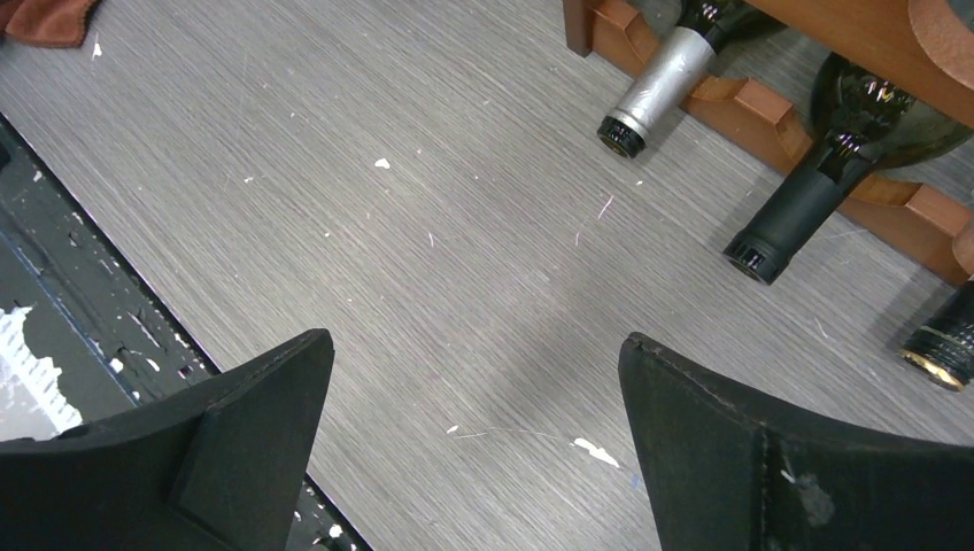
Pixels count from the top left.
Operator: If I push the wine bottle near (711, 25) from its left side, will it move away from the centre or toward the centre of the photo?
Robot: Away from the centre.
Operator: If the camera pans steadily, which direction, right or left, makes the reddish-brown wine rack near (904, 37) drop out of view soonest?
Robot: Left.
